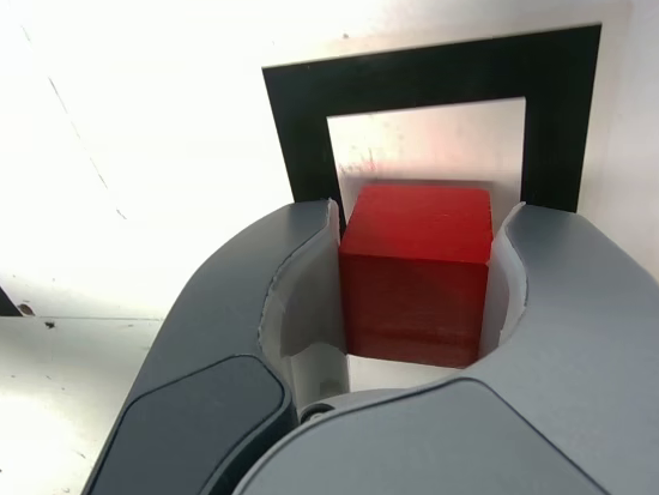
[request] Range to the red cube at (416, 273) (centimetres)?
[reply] 12 centimetres
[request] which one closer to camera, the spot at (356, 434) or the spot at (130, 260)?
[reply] The spot at (356, 434)
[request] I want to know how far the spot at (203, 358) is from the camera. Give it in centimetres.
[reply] 8 centimetres
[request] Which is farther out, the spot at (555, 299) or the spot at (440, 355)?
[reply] The spot at (440, 355)
